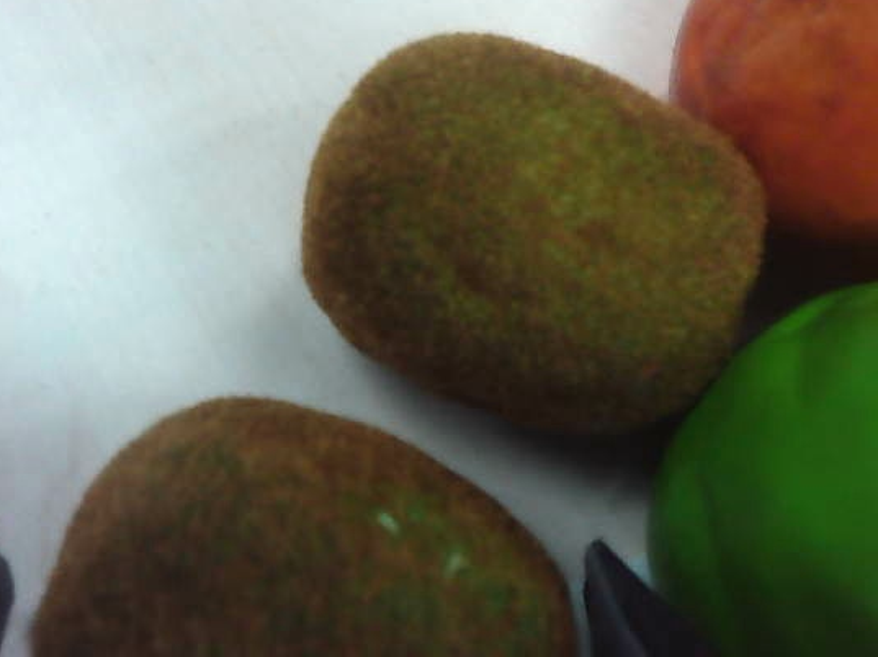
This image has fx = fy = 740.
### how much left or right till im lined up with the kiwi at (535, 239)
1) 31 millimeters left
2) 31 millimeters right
2)

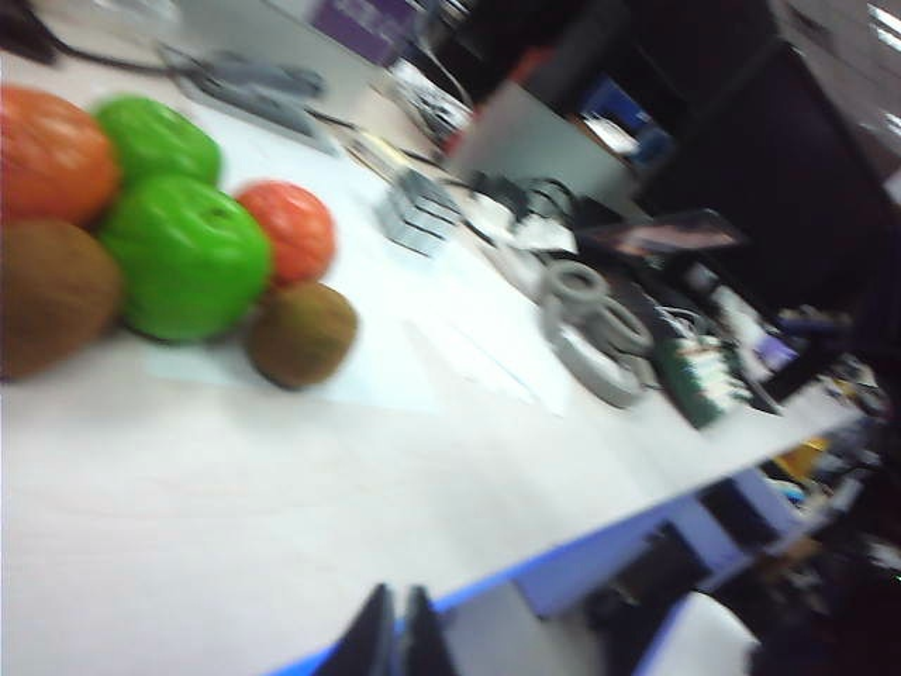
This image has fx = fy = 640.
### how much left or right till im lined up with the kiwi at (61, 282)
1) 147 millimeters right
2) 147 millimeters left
2)

